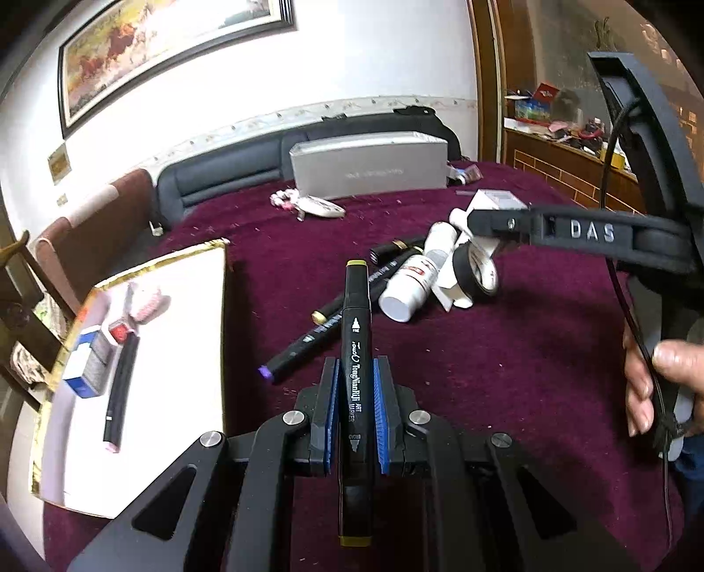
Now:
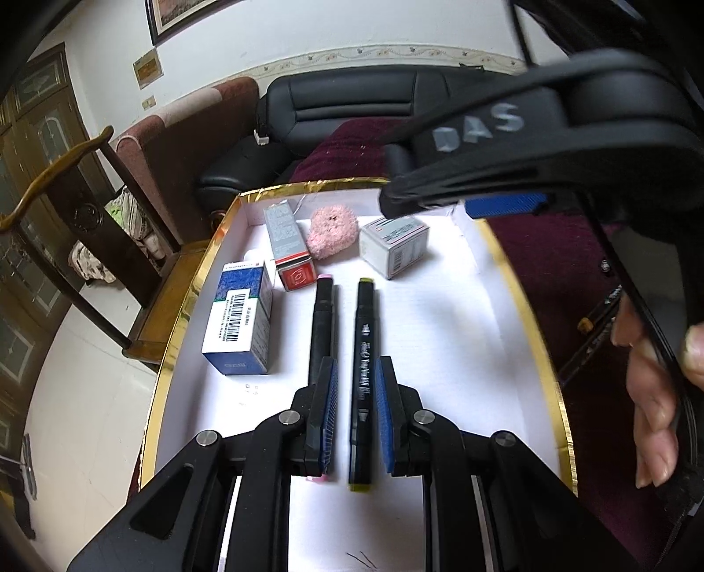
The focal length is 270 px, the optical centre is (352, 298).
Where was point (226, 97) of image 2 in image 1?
[122, 192]
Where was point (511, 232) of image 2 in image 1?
[278, 264]
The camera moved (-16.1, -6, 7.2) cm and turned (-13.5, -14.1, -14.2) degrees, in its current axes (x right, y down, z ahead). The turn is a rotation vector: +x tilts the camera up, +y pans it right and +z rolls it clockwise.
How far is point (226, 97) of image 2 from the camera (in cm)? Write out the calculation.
Same point in image 1: (122, 192)
Lens distortion: too large to triangulate
Depth: about 99.3 cm
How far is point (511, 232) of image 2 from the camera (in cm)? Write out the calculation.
Same point in image 1: (278, 264)
Lens distortion: too large to triangulate
Depth: about 24.6 cm
